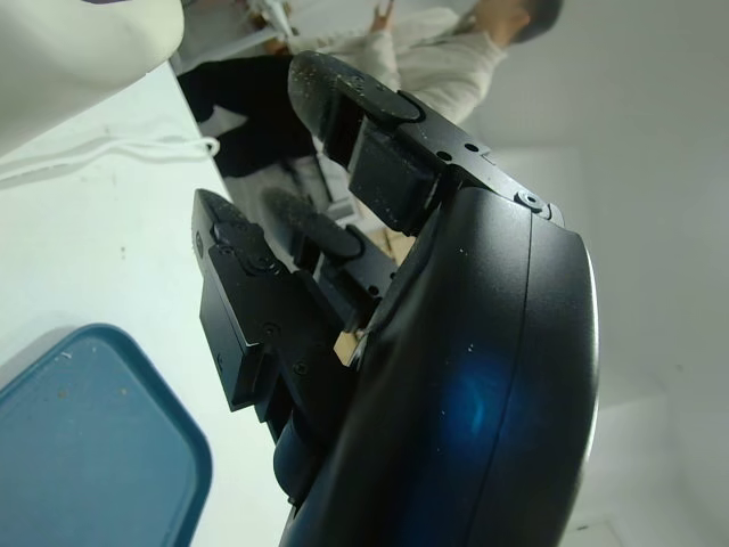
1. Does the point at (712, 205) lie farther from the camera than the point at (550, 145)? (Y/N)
N
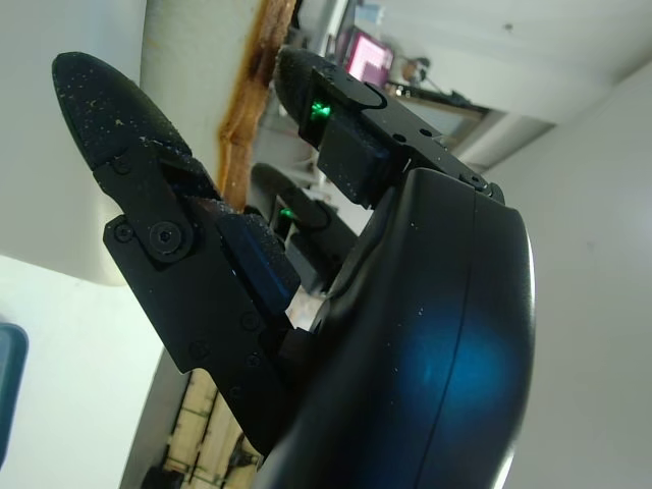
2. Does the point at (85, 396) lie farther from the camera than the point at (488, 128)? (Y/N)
N
